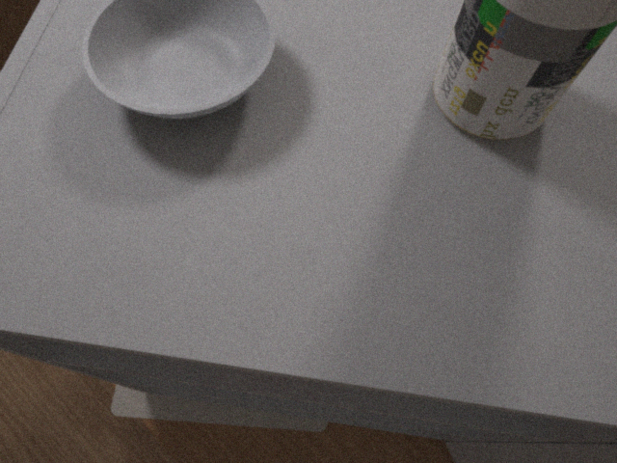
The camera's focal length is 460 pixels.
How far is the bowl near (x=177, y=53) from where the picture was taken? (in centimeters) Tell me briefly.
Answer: 27.0 cm.
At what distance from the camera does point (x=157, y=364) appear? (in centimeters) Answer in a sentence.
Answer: I'd estimate 32.7 cm.
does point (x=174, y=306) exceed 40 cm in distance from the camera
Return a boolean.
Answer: false
